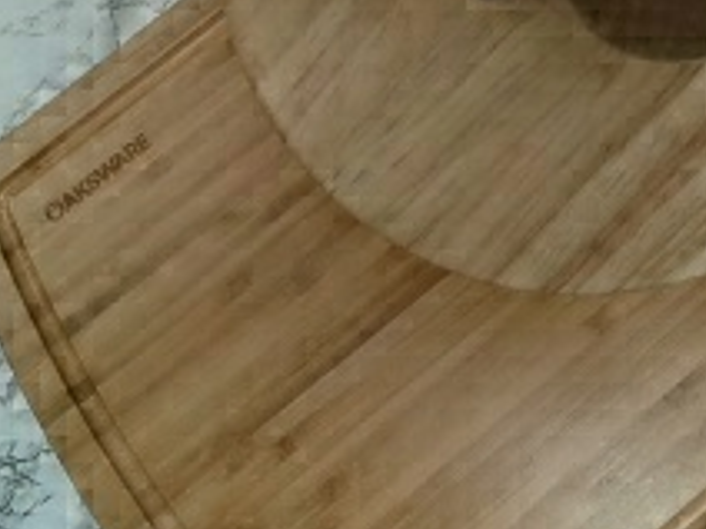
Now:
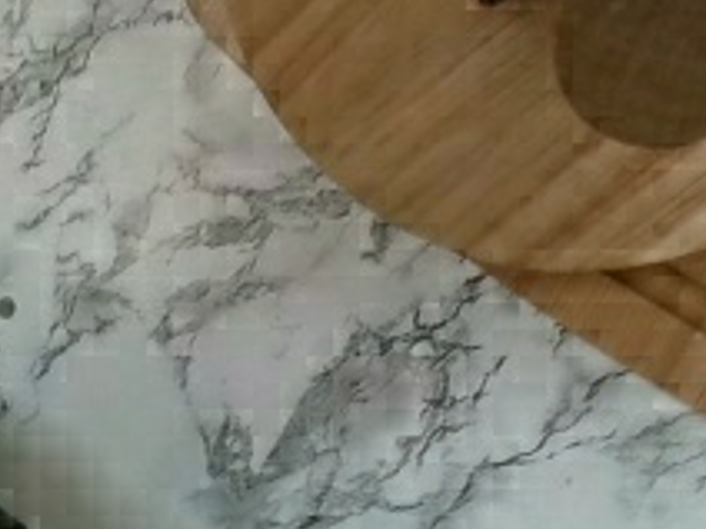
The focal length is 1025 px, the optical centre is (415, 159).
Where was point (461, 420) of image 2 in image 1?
[9, 526]
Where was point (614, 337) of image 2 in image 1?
[102, 506]
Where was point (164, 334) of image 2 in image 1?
out of view
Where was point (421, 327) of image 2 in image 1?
[10, 457]
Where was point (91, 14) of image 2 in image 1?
out of view
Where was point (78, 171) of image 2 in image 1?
out of view
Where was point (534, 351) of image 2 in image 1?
[69, 496]
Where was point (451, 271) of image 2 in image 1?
[43, 427]
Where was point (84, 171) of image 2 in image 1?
out of view
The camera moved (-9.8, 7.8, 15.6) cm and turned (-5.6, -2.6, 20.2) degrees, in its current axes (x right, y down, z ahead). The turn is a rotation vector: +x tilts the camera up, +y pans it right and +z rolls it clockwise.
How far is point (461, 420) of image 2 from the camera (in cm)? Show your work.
In image 1: (9, 526)
Lens distortion: small
With the camera's turn undone = (9, 526) rotated by (5.6, 2.6, -20.2) degrees = (200, 517)
Shift in x = 200 - 461 = -261 px
Pixels from centre = 200 - 415 = -215 px
Depth = (focal length * move right - pixels from centre * move ahead) / shift = (1025 * (-9.8) - (-215) * 15.6) / (-261) = (-10045 - (-3354)) / (-261) = -6691 / (-261) = 25.6 cm
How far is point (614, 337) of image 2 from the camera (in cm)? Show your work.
In image 1: (102, 506)
Lens distortion: small
With the camera's turn undone = (102, 506) rotated by (5.6, 2.6, -20.2) degrees = (276, 471)
Shift in x = 276 - 614 = -338 px
Pixels from centre = 276 - 415 = -139 px
Depth = (focal length * move right - pixels from centre * move ahead) / shift = (1025 * (-9.8) - (-139) * 15.6) / (-338) = (-10045 - (-2168.4)) / (-338) = -7876.6 / (-338) = 23.3 cm
